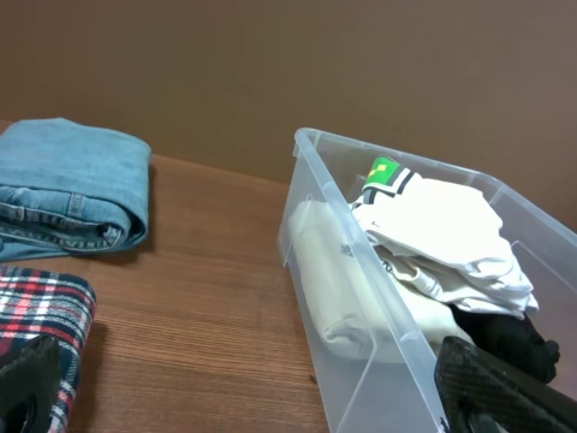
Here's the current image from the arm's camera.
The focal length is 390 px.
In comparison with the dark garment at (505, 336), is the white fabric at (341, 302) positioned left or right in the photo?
Left.
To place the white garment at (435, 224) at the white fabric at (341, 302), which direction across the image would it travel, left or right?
Left.
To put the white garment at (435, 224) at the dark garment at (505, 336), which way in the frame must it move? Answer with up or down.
Down.
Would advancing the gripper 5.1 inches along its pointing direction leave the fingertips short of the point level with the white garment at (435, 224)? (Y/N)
Y.
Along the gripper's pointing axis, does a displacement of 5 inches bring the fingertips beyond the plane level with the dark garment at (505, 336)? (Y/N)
N.
